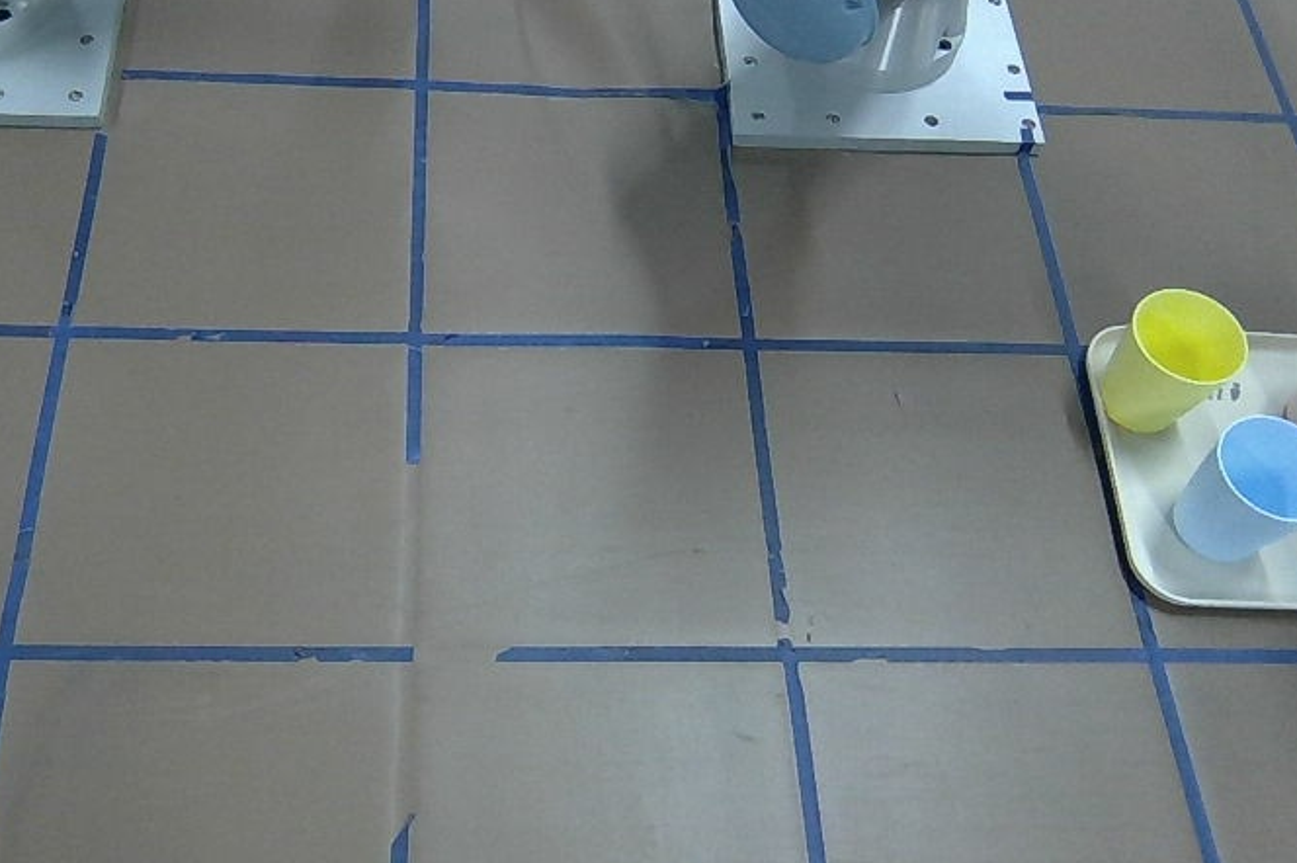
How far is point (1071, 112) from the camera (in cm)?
110.7
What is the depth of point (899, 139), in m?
1.080
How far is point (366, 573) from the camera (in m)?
0.874
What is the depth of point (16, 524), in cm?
88.7
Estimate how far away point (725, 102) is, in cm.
108.6
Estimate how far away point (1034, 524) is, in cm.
92.1
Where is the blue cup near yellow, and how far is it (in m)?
(1221, 512), 0.861 m
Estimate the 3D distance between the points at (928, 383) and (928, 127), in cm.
23.6
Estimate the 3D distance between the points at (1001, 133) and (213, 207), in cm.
62.0
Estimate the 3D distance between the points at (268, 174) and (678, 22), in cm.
37.4
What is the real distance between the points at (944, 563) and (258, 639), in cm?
45.0
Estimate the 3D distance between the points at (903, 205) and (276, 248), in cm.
47.9
